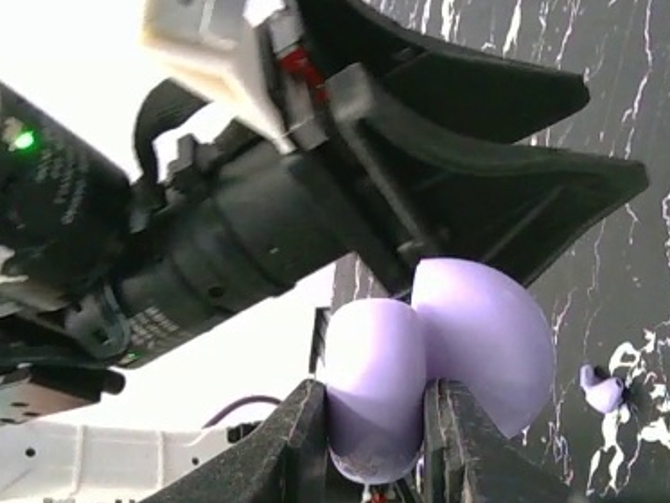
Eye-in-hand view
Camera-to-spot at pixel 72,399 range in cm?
Roughly 28.5 centimetres.
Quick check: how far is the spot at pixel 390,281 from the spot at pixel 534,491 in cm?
Roughly 17.1 centimetres.
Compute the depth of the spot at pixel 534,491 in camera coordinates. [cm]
Roughly 8.0 centimetres.
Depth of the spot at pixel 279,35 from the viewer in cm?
Roughly 23.6 centimetres.
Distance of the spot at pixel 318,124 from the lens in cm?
Roughly 21.4 centimetres.
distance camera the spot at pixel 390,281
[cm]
Roughly 25.0 centimetres.
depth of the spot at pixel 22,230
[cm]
Roughly 21.1 centimetres.
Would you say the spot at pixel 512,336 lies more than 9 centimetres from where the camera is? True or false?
True.
